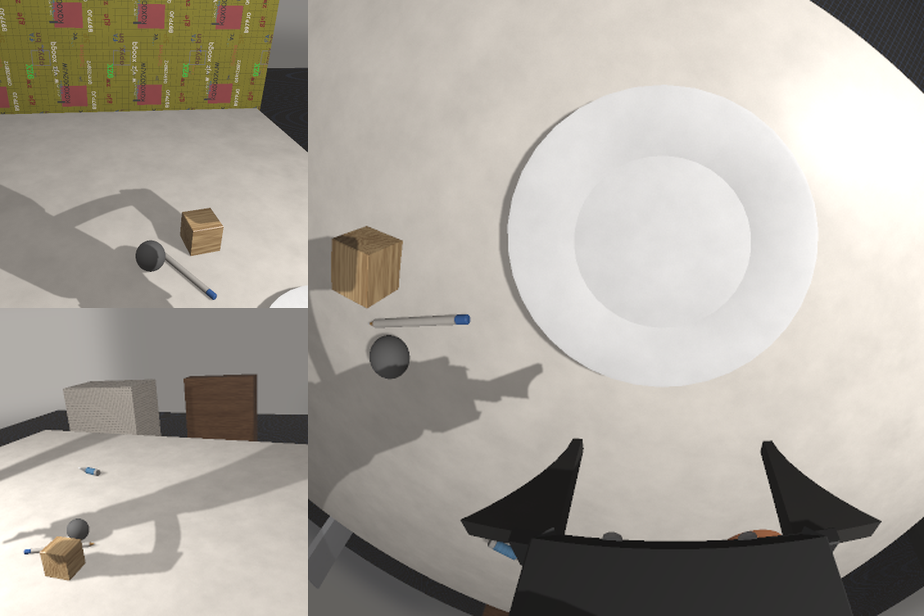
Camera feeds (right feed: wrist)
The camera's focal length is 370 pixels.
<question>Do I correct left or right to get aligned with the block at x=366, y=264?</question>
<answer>left</answer>
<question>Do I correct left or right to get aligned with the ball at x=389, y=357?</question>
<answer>left</answer>
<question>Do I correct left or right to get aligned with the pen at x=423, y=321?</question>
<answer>left</answer>
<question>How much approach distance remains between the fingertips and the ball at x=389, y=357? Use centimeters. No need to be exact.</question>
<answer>Approx. 13 cm.</answer>
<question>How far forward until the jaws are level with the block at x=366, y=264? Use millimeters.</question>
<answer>Roughly 114 mm ahead of the tips.</answer>
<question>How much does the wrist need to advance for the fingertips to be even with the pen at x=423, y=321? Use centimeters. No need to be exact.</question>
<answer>Close to 15 cm.</answer>
